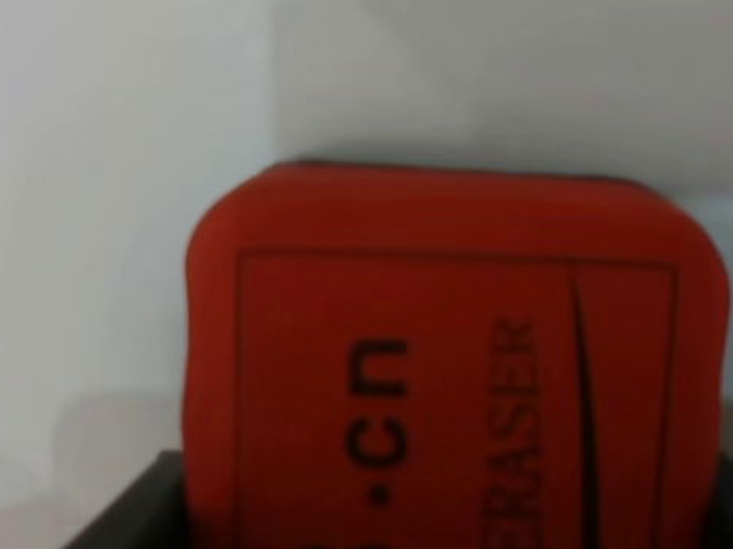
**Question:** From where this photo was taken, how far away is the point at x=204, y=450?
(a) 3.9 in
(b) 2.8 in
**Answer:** (a) 3.9 in

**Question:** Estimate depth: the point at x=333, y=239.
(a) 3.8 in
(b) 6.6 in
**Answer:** (a) 3.8 in

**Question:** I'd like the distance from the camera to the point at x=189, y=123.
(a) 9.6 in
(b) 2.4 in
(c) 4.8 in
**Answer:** (c) 4.8 in

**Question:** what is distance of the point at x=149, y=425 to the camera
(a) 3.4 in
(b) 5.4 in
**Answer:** (b) 5.4 in

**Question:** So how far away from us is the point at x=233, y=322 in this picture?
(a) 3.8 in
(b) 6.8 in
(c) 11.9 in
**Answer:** (a) 3.8 in

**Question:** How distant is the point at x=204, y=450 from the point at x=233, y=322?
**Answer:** 0.6 in

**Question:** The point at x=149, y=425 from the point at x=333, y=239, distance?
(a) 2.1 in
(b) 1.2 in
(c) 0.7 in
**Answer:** (a) 2.1 in

